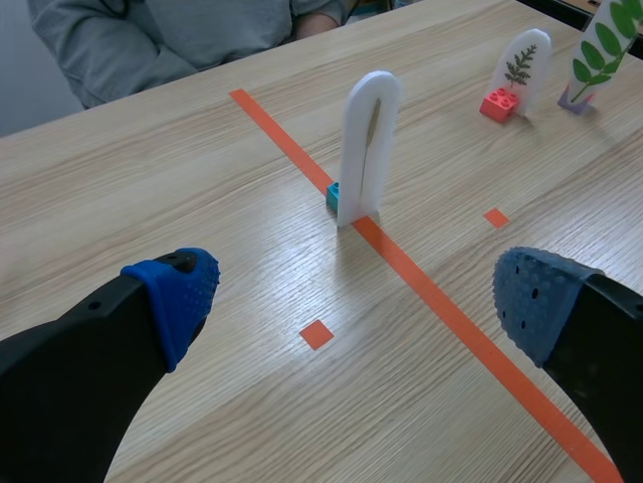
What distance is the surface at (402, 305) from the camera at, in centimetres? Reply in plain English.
From the viewpoint of this photo, the surface at (402, 305) is 33.7 cm away.
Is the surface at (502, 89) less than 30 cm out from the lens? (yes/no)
No
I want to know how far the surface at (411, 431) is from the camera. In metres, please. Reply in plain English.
The surface at (411, 431) sits 0.281 m from the camera.
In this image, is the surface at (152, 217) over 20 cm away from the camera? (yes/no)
Yes
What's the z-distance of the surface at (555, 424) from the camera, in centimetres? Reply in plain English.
From the viewpoint of this photo, the surface at (555, 424) is 28.5 cm away.
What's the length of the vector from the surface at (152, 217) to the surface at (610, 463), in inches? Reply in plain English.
The segment joining the surface at (152, 217) and the surface at (610, 463) has a length of 16.7 in.
